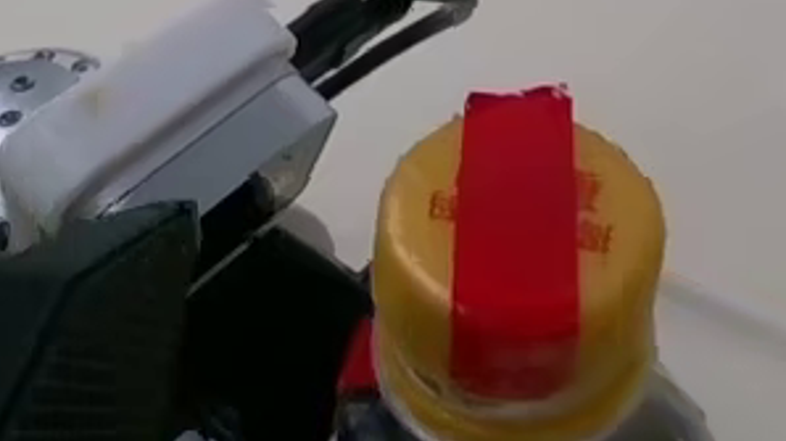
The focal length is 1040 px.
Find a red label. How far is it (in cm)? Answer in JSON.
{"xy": [520, 194], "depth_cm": 10.0}
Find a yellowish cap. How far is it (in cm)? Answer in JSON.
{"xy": [621, 220], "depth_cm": 9.8}
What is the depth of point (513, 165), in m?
0.103
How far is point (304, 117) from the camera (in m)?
0.160
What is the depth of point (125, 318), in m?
0.082
